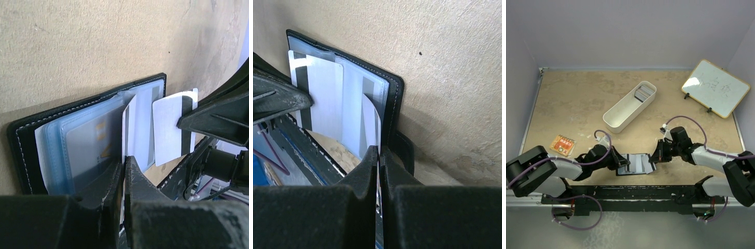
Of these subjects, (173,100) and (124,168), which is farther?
(173,100)

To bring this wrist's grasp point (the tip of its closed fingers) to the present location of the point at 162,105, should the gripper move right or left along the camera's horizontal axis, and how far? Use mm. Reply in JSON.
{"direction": "right", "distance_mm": 37}

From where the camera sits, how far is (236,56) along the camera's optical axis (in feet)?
1.695

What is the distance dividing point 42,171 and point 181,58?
19.6 centimetres

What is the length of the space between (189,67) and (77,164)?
0.659ft

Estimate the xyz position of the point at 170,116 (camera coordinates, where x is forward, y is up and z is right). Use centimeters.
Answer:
(20.7, 0.8, 4.8)

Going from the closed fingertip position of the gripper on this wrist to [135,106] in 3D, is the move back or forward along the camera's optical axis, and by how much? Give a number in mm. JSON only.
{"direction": "forward", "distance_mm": 19}

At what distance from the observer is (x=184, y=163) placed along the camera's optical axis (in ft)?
1.140

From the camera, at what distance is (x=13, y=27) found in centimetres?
8.6

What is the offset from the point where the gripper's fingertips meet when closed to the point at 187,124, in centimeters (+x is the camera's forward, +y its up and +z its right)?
(6.3, 2.6, 6.7)

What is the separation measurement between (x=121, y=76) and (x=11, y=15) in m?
0.081

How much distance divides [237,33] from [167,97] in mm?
392

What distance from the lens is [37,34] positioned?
9.4 cm

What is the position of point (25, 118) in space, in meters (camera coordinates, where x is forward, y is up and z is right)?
(0.097, 0.003, -0.047)

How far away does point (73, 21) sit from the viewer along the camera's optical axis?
0.108m

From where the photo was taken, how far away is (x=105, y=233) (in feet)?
0.185

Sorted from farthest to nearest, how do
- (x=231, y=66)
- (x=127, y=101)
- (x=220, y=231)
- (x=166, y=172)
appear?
(x=231, y=66)
(x=166, y=172)
(x=127, y=101)
(x=220, y=231)

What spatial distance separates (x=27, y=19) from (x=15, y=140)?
0.175 feet

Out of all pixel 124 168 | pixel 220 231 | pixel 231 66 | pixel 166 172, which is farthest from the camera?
pixel 231 66

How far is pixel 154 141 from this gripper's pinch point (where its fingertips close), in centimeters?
7.2

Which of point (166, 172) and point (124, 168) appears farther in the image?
point (166, 172)

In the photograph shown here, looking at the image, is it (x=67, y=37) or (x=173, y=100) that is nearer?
(x=67, y=37)

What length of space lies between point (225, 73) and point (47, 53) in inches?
17.86

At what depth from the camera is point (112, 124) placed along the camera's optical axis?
14.8cm

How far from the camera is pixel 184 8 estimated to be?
206 mm

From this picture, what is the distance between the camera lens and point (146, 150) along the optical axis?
20.3cm

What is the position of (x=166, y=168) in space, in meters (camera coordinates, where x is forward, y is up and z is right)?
(0.290, -0.064, 0.062)
